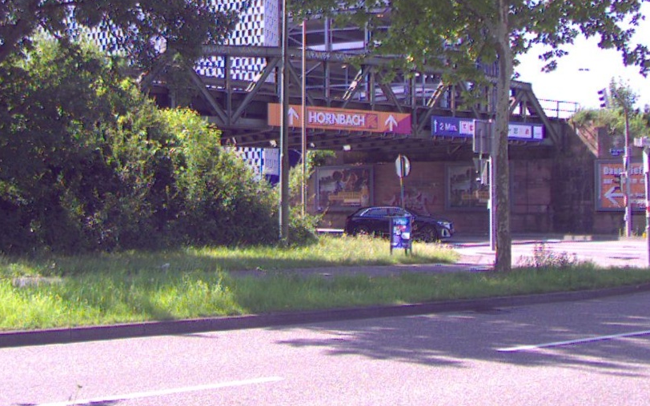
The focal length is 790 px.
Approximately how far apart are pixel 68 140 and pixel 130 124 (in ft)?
16.7

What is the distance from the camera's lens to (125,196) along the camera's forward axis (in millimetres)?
22398

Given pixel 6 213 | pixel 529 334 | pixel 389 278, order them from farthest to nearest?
1. pixel 6 213
2. pixel 389 278
3. pixel 529 334

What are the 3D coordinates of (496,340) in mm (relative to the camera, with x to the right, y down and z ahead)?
(1882, 1495, 9549)

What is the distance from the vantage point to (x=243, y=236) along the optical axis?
25147 millimetres

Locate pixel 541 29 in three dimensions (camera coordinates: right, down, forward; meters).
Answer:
(5.16, -4.11, 20.75)

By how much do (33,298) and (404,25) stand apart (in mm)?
12926

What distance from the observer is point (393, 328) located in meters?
10.4

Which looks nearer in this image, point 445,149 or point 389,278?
point 389,278

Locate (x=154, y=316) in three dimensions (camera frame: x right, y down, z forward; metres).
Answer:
(-2.18, 1.42, 9.93)

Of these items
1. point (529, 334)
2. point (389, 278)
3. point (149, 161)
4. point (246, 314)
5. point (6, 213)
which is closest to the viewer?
point (529, 334)

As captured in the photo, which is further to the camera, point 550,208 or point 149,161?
point 550,208

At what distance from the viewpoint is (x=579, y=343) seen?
31.0 ft

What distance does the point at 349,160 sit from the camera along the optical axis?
2085 inches

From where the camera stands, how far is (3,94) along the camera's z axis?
72.9 feet

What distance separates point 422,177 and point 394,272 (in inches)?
1395

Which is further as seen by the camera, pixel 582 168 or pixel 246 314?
pixel 582 168

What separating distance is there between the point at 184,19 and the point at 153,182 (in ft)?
20.7

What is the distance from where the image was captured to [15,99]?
66.5 ft

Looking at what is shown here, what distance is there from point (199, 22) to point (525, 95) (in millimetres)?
32821

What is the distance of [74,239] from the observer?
21513mm

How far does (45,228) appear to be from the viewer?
21.5 m

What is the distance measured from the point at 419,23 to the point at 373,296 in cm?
969
